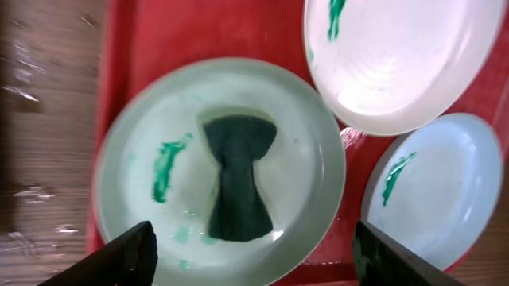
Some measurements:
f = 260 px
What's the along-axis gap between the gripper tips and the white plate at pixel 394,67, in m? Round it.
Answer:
0.16 m
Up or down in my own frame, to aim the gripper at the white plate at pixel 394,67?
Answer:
up
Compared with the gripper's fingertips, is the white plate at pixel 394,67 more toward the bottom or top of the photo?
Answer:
top
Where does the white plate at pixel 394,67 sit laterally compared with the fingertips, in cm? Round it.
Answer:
12 cm right
